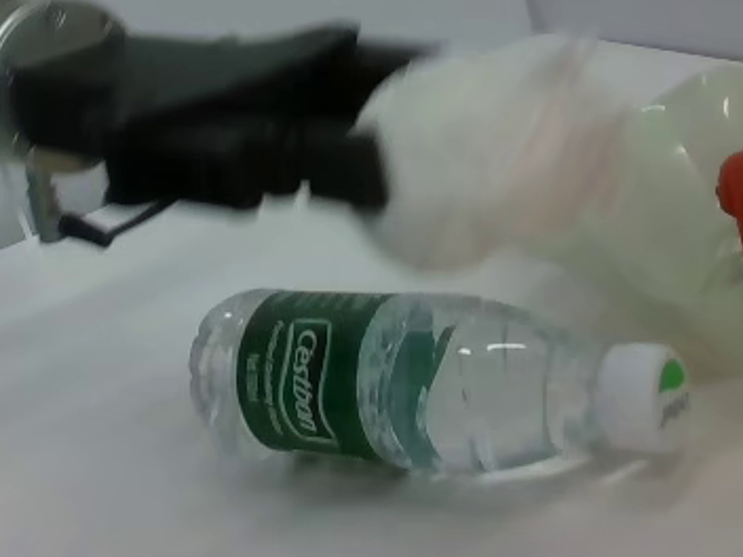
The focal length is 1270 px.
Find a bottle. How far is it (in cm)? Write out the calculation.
Location: (429, 385)
Endpoints: (192, 374), (689, 397)
Size in pixels = √((689 - 192)² + (397 - 374)²) = 498 px
Real size ≈ 18.0 cm
Depth = focal length · real size / size in pixels = 1270 · 18.0 / 498 = 45.9 cm
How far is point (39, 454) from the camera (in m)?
0.564
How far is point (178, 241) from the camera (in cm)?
77.7
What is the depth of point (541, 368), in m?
0.414
